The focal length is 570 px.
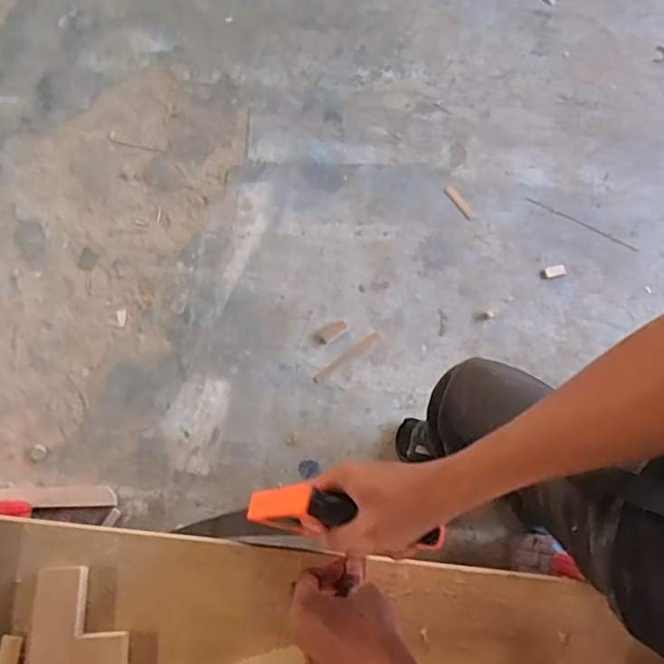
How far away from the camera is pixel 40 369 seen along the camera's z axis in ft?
4.522

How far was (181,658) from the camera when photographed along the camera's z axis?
0.515 m

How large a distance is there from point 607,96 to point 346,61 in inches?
28.93

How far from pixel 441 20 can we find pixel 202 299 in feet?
3.540

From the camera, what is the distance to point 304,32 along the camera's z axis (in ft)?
5.428

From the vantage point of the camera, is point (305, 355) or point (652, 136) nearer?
point (305, 355)

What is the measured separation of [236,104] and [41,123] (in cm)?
52.6

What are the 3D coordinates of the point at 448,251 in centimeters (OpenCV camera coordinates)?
(29.8, -20.8, 147.0)

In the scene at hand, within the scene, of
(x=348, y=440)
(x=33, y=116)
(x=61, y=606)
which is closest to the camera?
(x=61, y=606)

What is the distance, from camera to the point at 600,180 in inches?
59.62

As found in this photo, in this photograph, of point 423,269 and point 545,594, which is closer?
point 545,594

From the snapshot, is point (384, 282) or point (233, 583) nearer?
point (233, 583)

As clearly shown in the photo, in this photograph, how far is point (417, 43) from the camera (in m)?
1.636

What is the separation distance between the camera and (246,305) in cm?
143.1

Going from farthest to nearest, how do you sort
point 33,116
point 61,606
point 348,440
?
1. point 33,116
2. point 348,440
3. point 61,606

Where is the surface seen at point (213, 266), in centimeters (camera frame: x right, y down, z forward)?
(-30.1, -16.7, 146.0)

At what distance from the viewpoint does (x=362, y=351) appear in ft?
4.587

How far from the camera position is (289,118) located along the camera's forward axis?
158.5 cm

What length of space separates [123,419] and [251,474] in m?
0.333

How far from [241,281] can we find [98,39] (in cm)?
85.5

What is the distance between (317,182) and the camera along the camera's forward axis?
153.4 cm

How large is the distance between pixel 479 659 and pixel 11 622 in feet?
1.381

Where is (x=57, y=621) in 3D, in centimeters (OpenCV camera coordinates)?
(-24.5, 25.9, 51.2)
